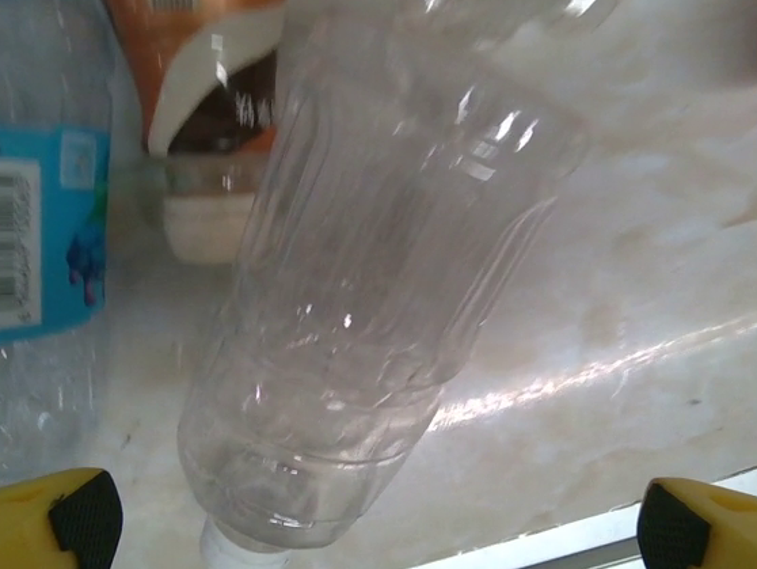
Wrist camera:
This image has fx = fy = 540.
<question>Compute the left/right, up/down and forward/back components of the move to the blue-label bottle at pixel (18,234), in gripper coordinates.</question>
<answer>Go 8.0 centimetres left, 3.5 centimetres up and 4.2 centimetres forward.</answer>
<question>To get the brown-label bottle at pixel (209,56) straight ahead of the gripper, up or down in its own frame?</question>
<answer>It's up.</answer>
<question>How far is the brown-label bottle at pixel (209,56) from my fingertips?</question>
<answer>Looks like 10.5 centimetres.</answer>
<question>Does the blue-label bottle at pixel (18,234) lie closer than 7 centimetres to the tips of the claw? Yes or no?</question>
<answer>no</answer>
